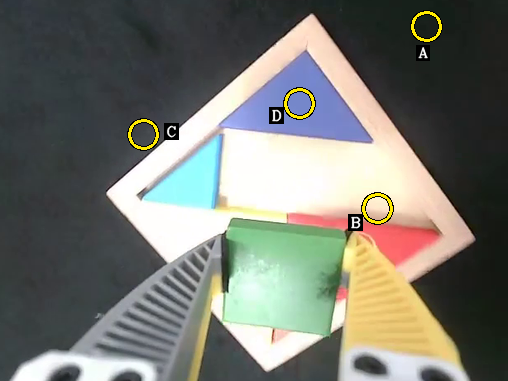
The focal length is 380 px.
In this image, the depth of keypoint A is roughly 0.150 m.
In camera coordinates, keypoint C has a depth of 0.170 m.
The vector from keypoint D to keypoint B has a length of 0.058 m.
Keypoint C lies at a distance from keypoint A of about 0.127 m.
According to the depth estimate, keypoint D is 0.157 m from the camera.
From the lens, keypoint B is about 0.169 m away.
